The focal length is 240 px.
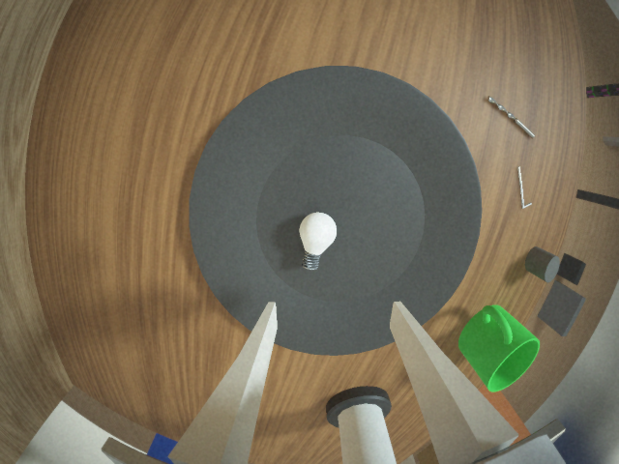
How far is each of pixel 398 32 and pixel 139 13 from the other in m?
0.278

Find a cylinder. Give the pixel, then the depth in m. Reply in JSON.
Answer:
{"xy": [542, 264], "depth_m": 0.197}

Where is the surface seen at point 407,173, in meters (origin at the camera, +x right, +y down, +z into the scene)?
(0.085, -0.051, 0.196)

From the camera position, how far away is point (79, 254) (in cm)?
21.7

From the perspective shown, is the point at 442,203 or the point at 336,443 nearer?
the point at 442,203

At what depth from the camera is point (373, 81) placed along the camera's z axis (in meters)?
0.162

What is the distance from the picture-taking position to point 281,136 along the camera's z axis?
18.3 centimetres

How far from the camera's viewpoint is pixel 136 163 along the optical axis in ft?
0.630

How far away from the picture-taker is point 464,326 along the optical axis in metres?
0.248

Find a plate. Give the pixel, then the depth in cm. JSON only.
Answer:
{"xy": [346, 173], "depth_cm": 19.6}

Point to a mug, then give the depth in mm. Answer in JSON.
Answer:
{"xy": [495, 349], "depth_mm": 188}

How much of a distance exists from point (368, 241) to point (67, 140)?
1.211ft

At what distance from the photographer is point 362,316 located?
0.226 metres

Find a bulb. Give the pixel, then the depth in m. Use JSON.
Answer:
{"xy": [316, 237], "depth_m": 0.179}

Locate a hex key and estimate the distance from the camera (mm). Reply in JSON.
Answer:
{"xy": [521, 191], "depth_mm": 201}

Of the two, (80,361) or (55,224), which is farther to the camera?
(80,361)

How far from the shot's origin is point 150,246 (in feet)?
0.704

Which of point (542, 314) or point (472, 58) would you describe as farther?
point (542, 314)

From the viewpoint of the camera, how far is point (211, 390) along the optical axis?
27.0 centimetres

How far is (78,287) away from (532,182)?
60.6cm

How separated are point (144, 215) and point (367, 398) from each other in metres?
0.329

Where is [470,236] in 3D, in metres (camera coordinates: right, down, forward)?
(0.152, 0.004, 0.196)
